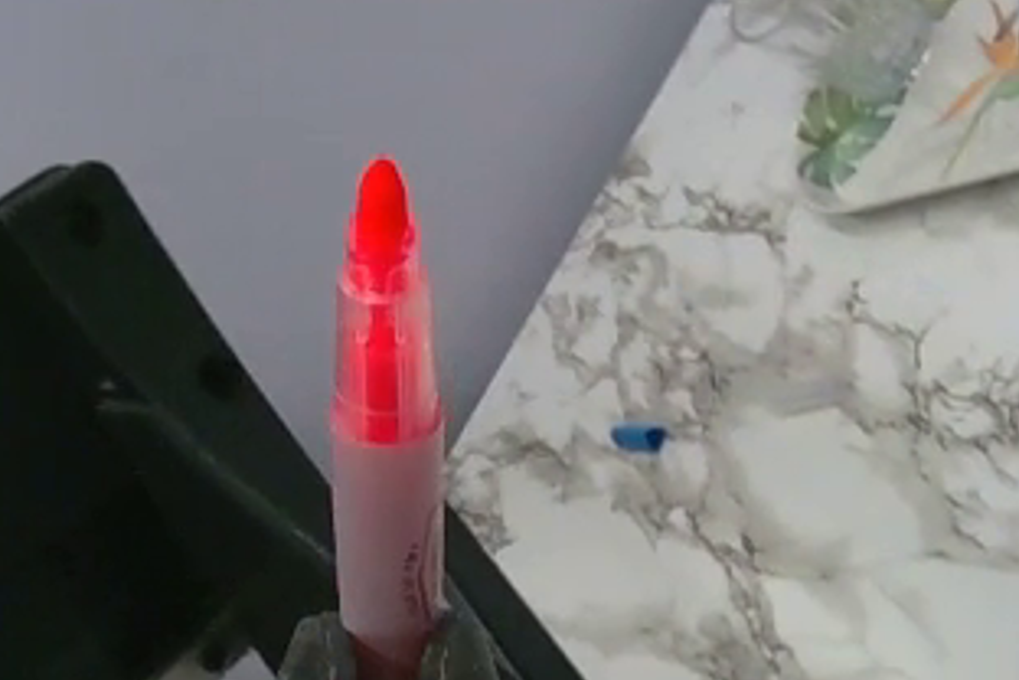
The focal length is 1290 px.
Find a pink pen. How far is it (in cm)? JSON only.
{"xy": [387, 390], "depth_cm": 11.6}
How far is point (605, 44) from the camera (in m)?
0.776
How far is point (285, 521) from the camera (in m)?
0.192
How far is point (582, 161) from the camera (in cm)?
80.0
